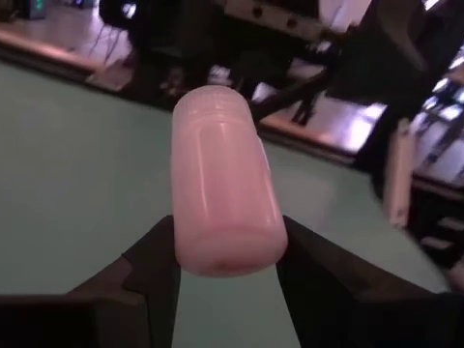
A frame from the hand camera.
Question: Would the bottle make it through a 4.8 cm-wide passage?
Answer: yes

